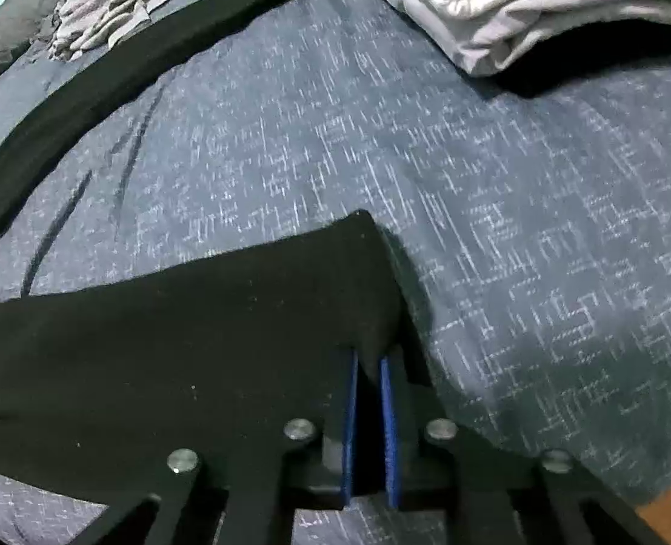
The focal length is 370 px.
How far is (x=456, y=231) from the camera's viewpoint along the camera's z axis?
162 mm

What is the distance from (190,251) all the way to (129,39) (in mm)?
393

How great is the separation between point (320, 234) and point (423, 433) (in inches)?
4.59

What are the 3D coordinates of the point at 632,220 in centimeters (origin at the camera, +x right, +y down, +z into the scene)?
(14.0, -2.4, 13.4)

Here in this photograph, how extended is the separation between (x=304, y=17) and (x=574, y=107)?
0.266 m

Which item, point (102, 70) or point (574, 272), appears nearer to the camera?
point (574, 272)

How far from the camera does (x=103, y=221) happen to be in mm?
261

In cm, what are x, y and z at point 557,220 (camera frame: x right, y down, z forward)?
(10.2, -2.3, 14.8)

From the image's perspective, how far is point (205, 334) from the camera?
0.175 m

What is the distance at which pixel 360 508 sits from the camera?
125mm

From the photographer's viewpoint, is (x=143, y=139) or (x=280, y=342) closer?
(x=280, y=342)

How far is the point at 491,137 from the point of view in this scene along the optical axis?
17.9 cm

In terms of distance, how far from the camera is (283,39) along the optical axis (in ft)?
0.959

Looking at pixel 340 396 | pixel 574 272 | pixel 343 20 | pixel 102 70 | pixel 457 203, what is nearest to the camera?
pixel 340 396

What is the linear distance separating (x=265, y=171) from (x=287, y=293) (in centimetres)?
8.9

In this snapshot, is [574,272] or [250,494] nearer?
[250,494]

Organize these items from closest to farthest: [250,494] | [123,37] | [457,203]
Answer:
[250,494] → [457,203] → [123,37]

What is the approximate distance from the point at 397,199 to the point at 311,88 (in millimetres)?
125

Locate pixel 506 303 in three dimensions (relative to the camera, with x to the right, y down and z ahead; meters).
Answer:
(0.070, 0.013, 0.141)

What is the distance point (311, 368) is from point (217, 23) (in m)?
0.368

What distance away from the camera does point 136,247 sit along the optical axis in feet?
0.755

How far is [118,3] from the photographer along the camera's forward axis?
1.439ft

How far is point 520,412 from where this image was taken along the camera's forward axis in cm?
12.1
